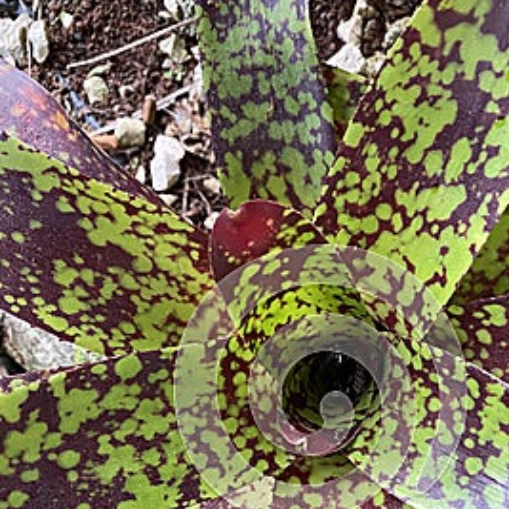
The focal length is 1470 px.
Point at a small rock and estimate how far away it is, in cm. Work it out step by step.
Pixel: (166, 162)
Edges: (162, 191), (170, 136)
Size in the image = √((170 − 162)² + (191 − 136)²) = 56 px
True size ≈ 3.0 cm
Distance from the camera = focal length × true size / size in the image = 1470 × 3.0 / 56 = 78.8 cm
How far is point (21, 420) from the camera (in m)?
0.492
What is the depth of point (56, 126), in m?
0.563
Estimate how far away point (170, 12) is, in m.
0.795
